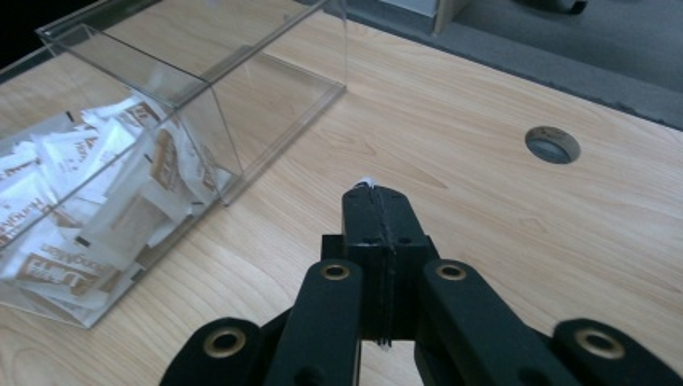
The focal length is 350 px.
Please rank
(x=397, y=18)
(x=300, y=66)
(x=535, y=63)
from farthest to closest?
(x=397, y=18)
(x=535, y=63)
(x=300, y=66)

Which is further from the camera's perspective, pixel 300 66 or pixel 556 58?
pixel 556 58

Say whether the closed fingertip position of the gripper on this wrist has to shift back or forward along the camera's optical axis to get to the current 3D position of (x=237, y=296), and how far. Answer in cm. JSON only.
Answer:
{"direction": "forward", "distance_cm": 14.0}

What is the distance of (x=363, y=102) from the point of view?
1.215 feet

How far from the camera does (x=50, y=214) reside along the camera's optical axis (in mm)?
185

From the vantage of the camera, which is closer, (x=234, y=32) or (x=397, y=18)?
(x=234, y=32)

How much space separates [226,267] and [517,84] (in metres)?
0.35

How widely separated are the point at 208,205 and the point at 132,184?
0.225 ft

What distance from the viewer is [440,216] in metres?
0.29

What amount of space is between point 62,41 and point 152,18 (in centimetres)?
8.6

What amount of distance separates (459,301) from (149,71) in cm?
26.6

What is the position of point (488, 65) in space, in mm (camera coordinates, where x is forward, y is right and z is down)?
(1350, 573, -494)

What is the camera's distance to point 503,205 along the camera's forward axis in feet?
0.96

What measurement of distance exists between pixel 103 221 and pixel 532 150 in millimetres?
352

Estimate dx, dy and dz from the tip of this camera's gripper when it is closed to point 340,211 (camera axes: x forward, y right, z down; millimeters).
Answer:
(180, -9, 9)

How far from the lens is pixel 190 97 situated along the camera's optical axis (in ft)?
0.70

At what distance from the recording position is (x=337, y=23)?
12.26 inches

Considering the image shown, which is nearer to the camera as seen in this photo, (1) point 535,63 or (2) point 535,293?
(2) point 535,293

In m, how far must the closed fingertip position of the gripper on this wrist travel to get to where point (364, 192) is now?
0.01

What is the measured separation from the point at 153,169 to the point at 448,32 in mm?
1520

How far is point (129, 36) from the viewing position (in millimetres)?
316

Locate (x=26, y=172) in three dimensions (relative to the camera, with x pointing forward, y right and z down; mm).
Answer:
(225, -204, -13)

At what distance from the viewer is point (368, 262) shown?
3.23 inches

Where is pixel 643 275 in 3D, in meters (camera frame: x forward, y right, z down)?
(0.254, 0.221, 0.061)

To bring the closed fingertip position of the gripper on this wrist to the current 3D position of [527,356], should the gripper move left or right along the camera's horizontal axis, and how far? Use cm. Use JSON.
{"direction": "right", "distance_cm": 1.8}

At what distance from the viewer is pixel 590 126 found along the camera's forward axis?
0.34 meters

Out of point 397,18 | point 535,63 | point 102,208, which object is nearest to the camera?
point 102,208
